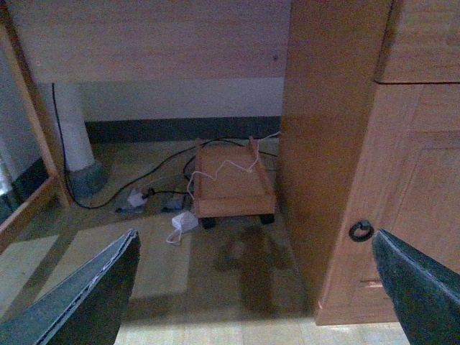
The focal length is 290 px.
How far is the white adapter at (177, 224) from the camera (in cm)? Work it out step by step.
Actual span ≈ 5.9 cm
Edge pixels: (172, 219), (185, 233)
Span in pixels = √((185 − 172)² + (233 − 219)²) = 19 px
Depth = focal length × actual span / span in pixels = 290 × 5.9 / 19 = 90.1 cm
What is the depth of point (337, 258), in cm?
50.9
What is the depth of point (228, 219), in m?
0.942
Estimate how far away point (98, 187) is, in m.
1.086
